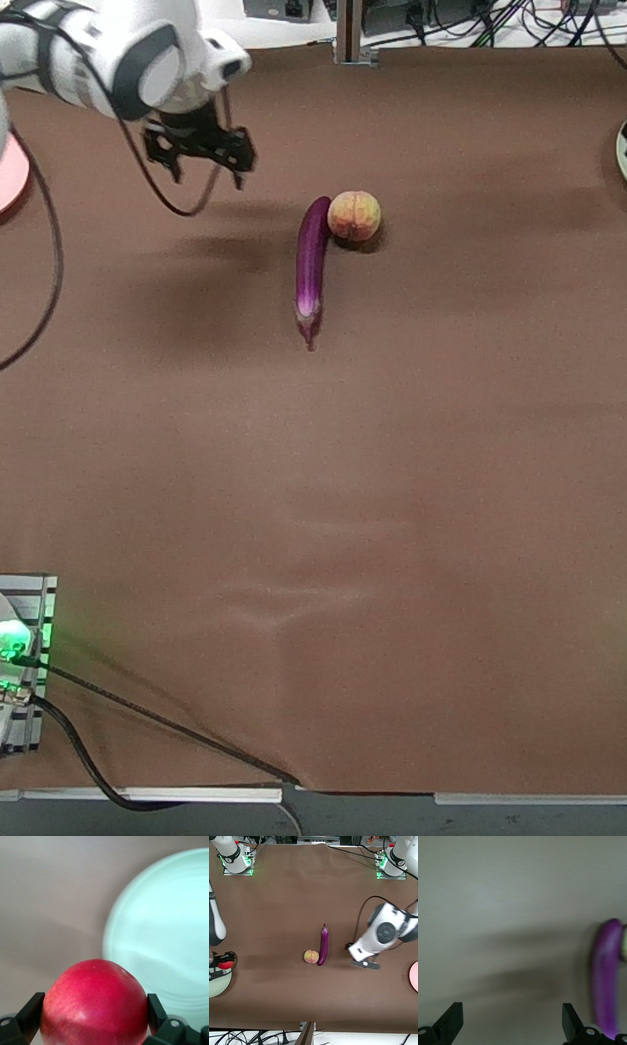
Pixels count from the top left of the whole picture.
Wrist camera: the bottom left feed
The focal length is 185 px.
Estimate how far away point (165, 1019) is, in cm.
11.2
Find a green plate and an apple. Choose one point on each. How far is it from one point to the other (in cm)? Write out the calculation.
Green plate: pixel (189, 935), depth ≈ 23.5 cm
Apple: pixel (95, 1004), depth ≈ 11.8 cm
Difference in the image plane ≈ 11.9 cm
Depth difference = 23.5 - 11.8 = 11.7 cm
Total distance = sqrt(difference in the image plane^2 + depth difference^2) = sqrt(11.9^2 + 11.7^2) = 16.7 cm
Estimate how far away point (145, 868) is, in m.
0.22
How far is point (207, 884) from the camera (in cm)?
21.9
